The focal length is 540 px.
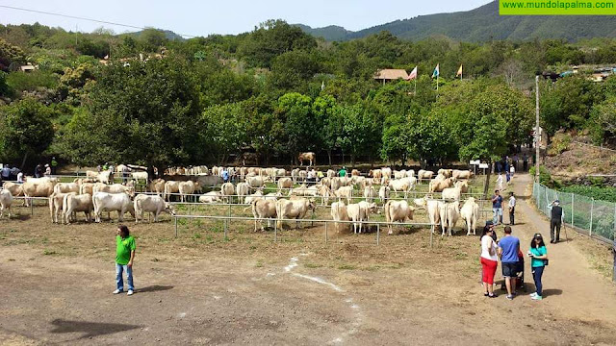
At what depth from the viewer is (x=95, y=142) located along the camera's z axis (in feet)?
110

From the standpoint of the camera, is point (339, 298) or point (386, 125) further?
point (386, 125)

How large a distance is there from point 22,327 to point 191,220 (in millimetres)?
12971

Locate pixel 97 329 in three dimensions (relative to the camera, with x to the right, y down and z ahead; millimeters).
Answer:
(-4319, 3212, 11133)

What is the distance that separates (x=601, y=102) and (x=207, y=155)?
1500 inches

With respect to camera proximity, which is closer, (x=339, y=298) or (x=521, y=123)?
(x=339, y=298)

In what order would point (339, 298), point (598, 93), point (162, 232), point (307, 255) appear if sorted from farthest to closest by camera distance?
point (598, 93), point (162, 232), point (307, 255), point (339, 298)

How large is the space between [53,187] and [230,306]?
20.0 metres

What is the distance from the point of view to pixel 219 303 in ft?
41.8

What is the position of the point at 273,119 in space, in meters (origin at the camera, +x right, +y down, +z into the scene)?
(-3.36, -5.25, 53.25)

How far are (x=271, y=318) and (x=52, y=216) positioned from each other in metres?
15.4

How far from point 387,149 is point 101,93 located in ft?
81.3

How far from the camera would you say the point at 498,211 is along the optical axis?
23391 millimetres

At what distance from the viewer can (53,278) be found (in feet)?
48.5

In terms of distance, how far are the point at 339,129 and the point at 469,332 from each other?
41.8m

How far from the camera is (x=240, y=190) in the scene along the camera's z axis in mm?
31172

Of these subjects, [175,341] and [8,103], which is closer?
[175,341]

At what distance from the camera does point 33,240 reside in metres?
19.5

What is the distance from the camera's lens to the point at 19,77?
259ft

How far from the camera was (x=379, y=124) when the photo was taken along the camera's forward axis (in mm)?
53531

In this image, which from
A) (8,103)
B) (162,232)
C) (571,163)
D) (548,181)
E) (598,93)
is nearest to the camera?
(162,232)

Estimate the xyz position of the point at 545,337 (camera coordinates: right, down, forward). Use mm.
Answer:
(4763, 3314, 10883)

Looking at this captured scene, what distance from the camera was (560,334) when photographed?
36.2ft
